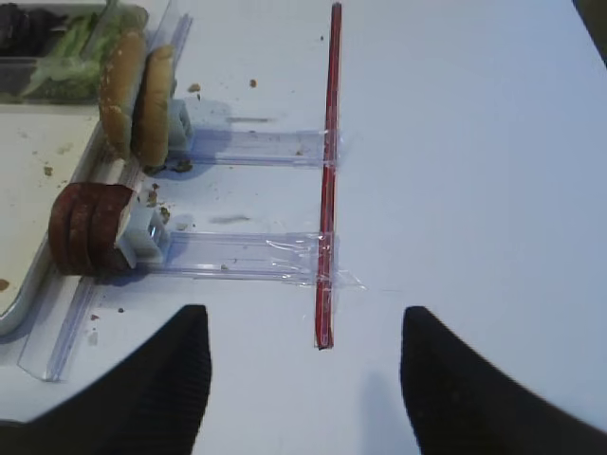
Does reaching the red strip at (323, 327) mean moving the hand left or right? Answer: That's right.
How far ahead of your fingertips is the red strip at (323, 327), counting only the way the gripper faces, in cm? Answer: Close to 15.8 cm.
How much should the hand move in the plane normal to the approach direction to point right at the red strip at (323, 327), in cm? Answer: Go 1.3 cm to the right and 10.9 cm down.
